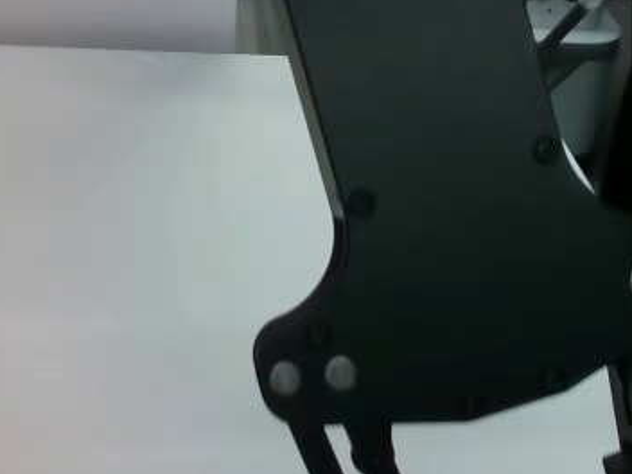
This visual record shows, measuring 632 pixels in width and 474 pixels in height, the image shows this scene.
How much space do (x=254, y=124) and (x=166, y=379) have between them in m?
0.236

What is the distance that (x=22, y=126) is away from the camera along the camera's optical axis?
642 mm

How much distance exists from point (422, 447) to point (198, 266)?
15.7 centimetres

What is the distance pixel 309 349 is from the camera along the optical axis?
16.5 centimetres

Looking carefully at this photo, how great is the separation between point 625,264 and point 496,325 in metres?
0.022

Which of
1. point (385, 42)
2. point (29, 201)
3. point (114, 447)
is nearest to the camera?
point (385, 42)

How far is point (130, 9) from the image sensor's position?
2.415 feet

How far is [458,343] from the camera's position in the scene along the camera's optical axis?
0.545ft

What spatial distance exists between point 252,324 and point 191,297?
0.034 meters

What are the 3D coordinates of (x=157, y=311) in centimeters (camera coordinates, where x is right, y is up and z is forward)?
(-7.4, -3.5, 51.3)

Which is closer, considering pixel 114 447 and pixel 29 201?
pixel 114 447

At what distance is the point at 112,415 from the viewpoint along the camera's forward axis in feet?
1.491

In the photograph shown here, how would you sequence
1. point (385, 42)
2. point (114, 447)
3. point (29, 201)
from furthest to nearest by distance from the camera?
point (29, 201)
point (114, 447)
point (385, 42)

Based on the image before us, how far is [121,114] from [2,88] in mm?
75

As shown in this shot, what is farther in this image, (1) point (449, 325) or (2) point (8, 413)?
(2) point (8, 413)

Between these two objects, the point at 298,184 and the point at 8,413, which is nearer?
the point at 8,413

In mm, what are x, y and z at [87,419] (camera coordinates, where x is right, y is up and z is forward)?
(-93, -74, 451)

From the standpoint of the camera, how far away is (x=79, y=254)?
0.546 m

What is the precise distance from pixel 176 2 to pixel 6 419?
0.372 metres

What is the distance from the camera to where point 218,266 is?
1.794ft

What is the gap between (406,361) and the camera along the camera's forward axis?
0.166 m

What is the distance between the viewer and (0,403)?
455mm

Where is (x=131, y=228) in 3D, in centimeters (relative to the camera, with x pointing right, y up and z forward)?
(-9.4, 0.4, 56.7)
